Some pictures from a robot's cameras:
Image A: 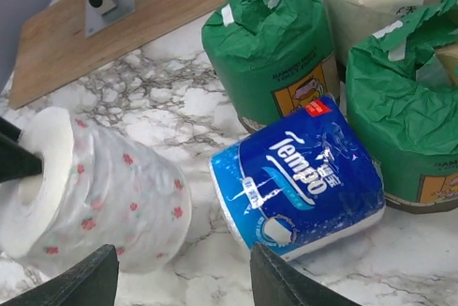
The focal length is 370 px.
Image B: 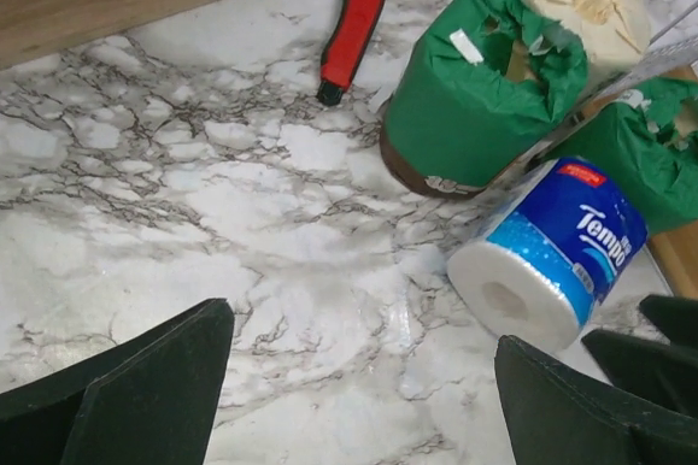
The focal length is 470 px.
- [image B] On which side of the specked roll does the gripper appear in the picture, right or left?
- left
